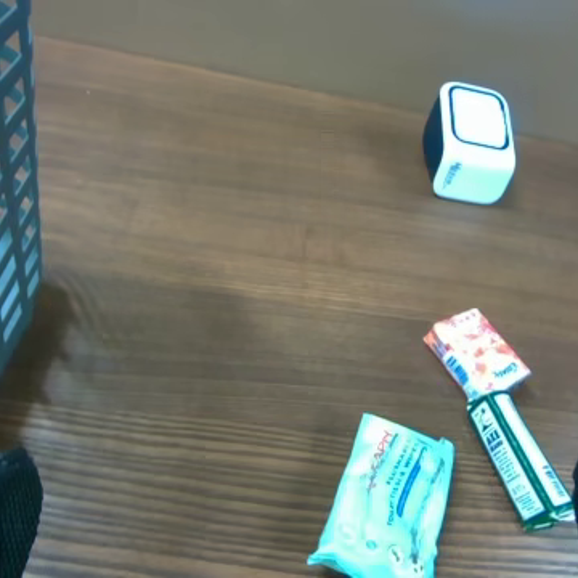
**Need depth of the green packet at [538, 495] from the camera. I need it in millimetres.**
356

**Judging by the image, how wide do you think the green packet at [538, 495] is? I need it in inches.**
1.3

